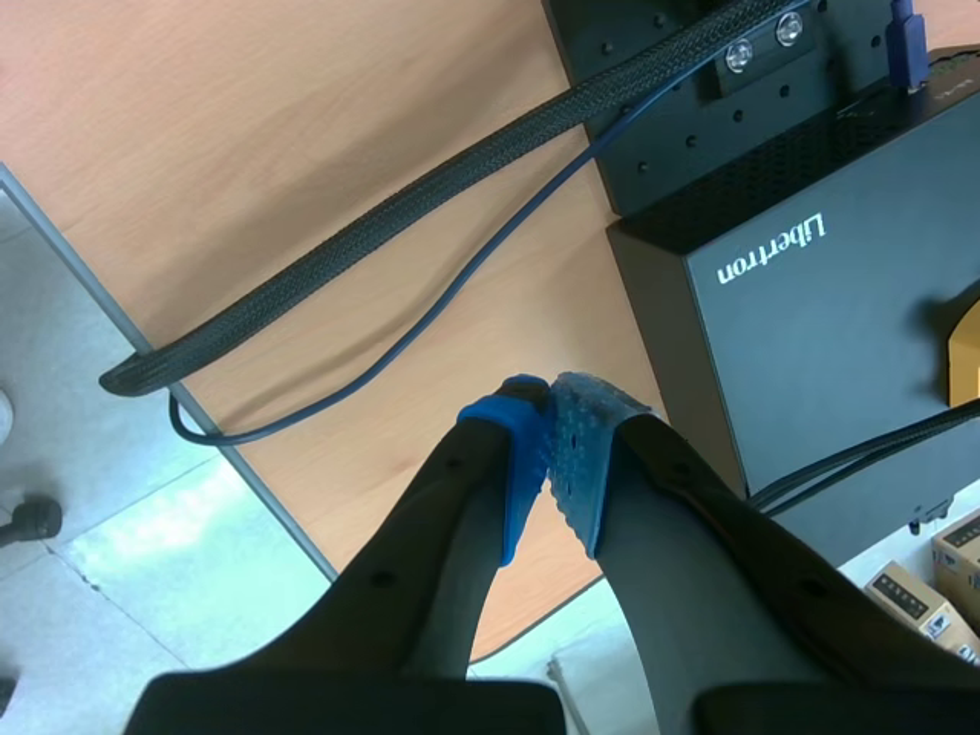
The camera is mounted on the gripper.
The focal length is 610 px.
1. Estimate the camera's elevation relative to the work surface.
It's 30.2 centimetres up.
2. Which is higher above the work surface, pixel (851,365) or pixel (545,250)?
It's pixel (851,365).
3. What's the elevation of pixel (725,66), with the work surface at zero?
It's 1.7 centimetres up.
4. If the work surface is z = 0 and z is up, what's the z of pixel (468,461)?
Its height is 22.3 centimetres.
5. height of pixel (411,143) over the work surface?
It's 0.0 centimetres up.
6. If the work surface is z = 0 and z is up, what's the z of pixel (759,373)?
Its height is 7.6 centimetres.
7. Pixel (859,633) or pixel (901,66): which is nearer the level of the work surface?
Pixel (901,66) is lower.
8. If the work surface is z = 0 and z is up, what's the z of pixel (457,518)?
It's 23.7 centimetres up.
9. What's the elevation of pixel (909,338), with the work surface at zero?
Its height is 7.7 centimetres.
